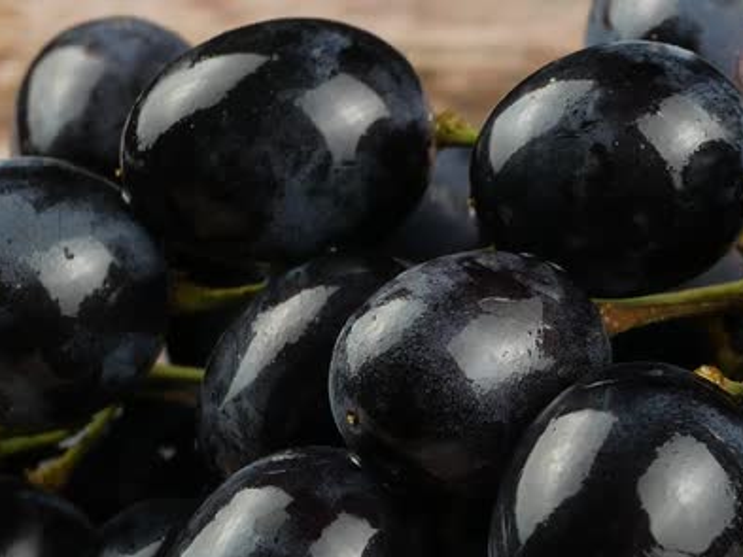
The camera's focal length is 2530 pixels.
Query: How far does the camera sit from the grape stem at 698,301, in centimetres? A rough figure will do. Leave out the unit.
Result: 20
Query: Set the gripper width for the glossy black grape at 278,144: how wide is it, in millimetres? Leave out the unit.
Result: 19
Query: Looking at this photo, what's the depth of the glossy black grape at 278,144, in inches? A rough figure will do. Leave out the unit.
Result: 8
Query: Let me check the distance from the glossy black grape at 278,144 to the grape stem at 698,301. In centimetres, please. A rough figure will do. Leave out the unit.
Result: 4
